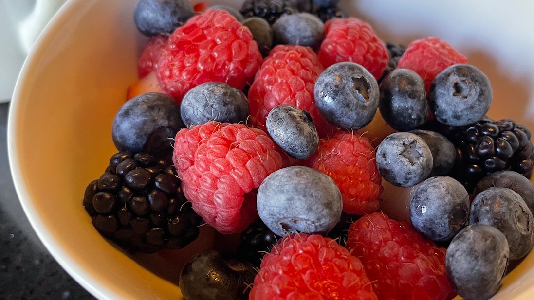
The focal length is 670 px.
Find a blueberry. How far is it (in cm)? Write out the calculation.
Location: (299, 202)
Endpoints: (256, 198), (341, 205)
Size in the image = sqrt((341 - 256)**2 + (205 - 198)**2) = 85 px
Physical size ~ 1.5 cm
Depth = focal length * physical size / size in the image = 670 * 1.5 / 85 = 11.8 cm
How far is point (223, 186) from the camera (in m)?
0.127
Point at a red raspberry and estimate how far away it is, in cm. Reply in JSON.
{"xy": [312, 295], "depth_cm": 11.2}
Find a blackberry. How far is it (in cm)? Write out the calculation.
Location: (141, 203)
Endpoints: (99, 177), (193, 238)
Size in the image = sqrt((193 - 99)**2 + (238 - 177)**2) = 112 px
Physical size ~ 2.2 cm
Depth = focal length * physical size / size in the image = 670 * 2.2 / 112 = 13.2 cm
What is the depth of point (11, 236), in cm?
15.5
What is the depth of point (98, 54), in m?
0.154
